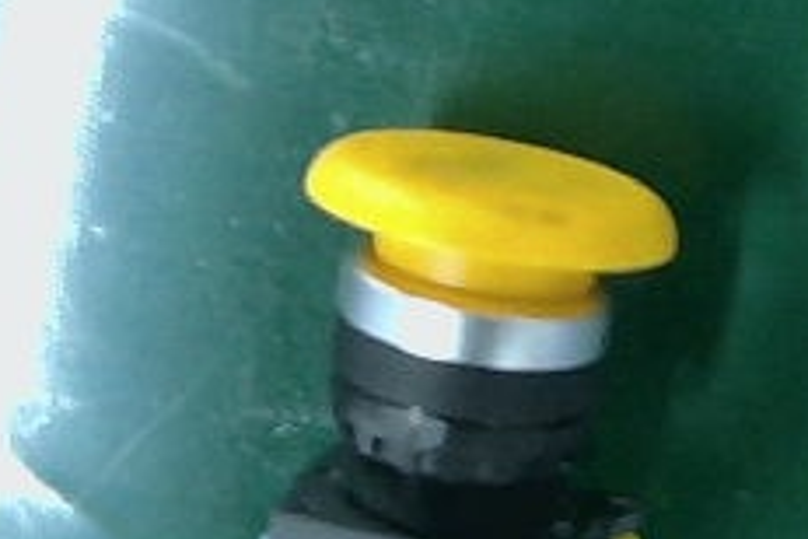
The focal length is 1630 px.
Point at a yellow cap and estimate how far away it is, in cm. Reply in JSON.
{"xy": [498, 225], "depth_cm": 16.3}
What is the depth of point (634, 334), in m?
0.191
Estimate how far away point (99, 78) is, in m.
0.195
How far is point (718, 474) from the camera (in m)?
0.191
